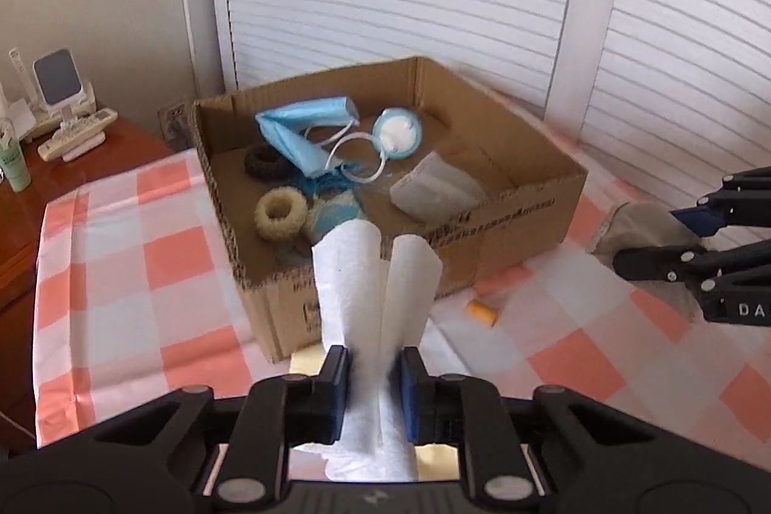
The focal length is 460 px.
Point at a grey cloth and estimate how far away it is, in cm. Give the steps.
Pixel: (433, 190)
Opposite edges: (410, 216), (464, 170)
Apparent size = √((464 - 410)² + (216 - 170)²) = 71 px
Physical size ≈ 5.9 cm
Distance from the camera = focal length · physical size / apparent size = 460 · 5.9 / 71 = 38.2 cm
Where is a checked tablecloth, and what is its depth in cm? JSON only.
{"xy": [124, 297], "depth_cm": 31.4}
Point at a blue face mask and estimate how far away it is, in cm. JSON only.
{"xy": [287, 134], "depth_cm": 38.1}
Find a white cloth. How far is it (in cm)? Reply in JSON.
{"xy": [369, 279], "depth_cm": 16.8}
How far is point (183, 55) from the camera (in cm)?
90.6
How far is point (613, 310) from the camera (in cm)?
31.4
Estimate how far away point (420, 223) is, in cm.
35.8
